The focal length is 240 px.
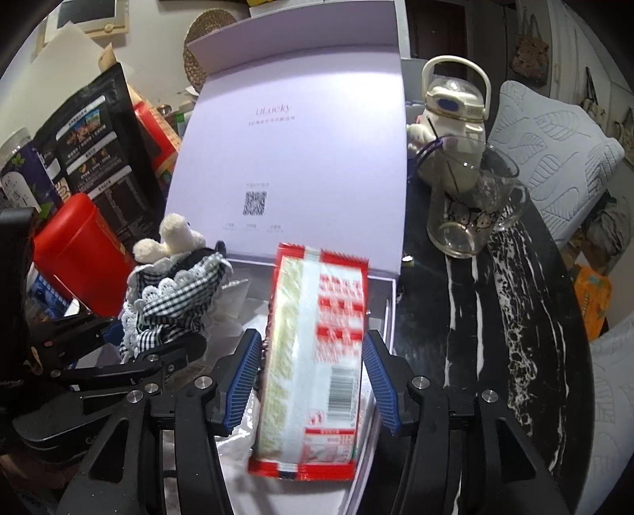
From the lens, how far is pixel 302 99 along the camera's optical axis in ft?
0.566

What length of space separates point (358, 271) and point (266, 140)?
0.133m

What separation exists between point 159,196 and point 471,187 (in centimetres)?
34.0

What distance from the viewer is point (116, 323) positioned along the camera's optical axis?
0.428ft

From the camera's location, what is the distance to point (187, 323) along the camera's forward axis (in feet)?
0.456

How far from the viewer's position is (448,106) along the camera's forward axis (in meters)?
0.204

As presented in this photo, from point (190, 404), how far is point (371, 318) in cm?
13.7

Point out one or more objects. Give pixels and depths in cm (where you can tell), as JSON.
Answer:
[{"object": "box", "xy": [390, 317], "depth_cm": 14.5}, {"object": "red-and-white snack packet", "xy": [313, 357], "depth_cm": 11.5}, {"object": "glass mug", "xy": [472, 210]}, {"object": "black marble table", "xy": [495, 337], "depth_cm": 16.8}]

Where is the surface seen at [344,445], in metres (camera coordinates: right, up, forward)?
(0.015, -0.084, 0.094)

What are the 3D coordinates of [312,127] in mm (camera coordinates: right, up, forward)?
(0, 113, 170)

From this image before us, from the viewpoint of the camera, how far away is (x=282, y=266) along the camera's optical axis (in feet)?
0.463

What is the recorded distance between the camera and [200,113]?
206 millimetres

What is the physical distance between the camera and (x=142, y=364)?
9.6 centimetres

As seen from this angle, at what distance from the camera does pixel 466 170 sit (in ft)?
0.510

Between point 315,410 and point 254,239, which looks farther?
point 254,239

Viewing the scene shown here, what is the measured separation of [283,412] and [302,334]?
0.135ft

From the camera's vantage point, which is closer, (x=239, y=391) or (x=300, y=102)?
(x=239, y=391)
